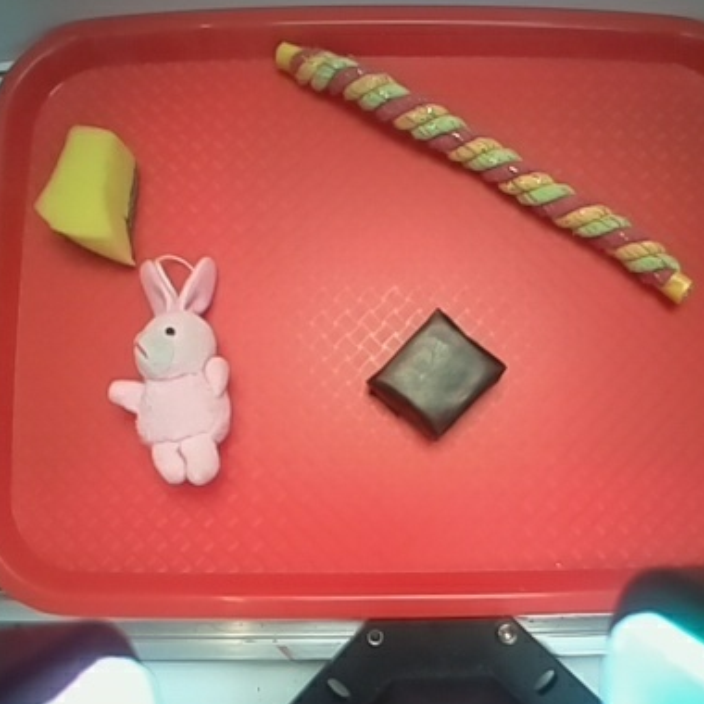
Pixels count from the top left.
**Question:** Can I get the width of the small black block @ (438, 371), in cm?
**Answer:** About 4.7 centimeters.

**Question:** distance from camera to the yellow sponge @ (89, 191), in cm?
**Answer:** Close to 27.2 centimeters.

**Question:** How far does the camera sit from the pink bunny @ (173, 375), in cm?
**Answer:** Maybe 26.8 centimeters.

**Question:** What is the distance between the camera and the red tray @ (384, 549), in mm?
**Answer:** About 291 millimeters from the camera.

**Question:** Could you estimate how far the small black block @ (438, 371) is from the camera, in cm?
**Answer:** I'd say 27.4 centimeters.

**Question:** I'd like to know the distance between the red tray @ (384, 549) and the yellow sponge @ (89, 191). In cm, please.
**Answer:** approx 21.4 centimeters

